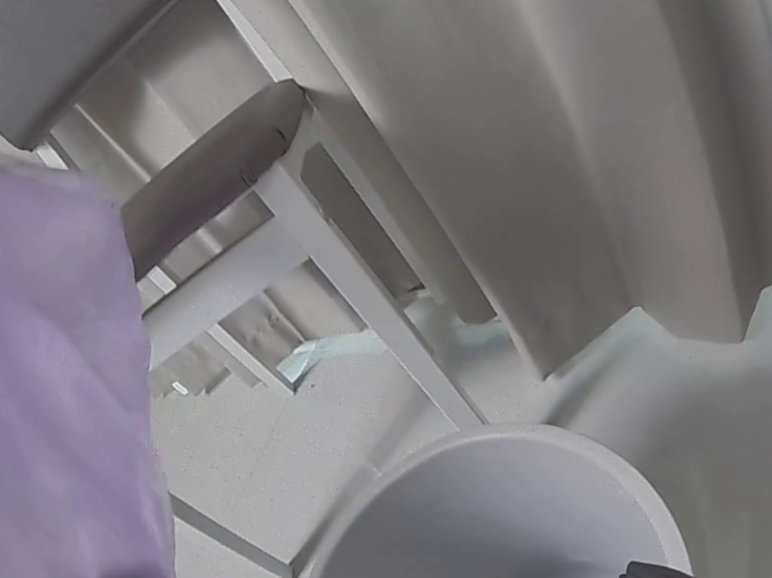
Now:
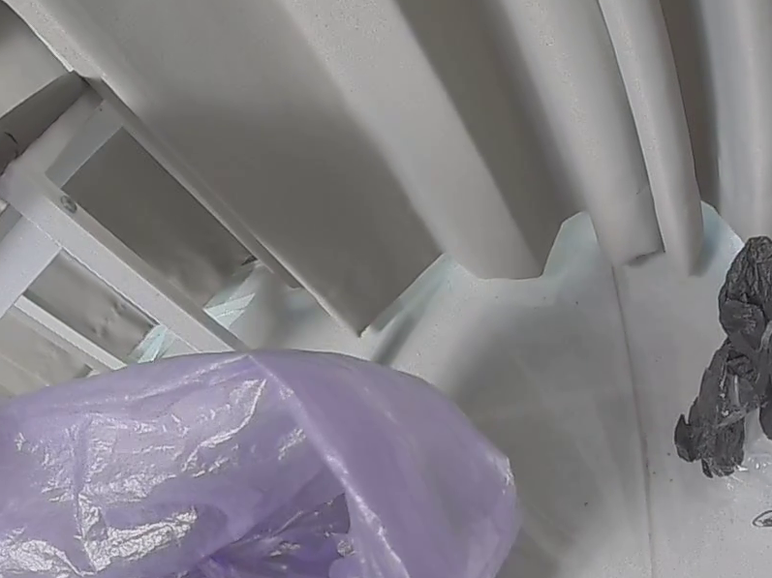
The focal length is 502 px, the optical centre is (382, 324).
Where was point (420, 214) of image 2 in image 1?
[623, 267]
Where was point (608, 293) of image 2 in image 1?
out of view
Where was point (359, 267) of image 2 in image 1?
[560, 313]
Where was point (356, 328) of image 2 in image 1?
[542, 373]
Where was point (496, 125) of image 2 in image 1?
[733, 187]
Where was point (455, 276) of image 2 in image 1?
[648, 333]
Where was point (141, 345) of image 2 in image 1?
[287, 359]
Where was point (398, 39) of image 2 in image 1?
[669, 92]
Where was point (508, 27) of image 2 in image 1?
[753, 92]
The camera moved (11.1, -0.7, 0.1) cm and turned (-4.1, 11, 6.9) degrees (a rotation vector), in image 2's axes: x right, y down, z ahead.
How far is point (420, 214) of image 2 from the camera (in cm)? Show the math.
Same point in image 1: (623, 267)
Lens distortion: too large to triangulate
Estimated depth: about 55.4 cm
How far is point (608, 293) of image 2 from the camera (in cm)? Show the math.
Same point in image 1: out of view, so can't triangulate
Estimated depth: about 48.7 cm
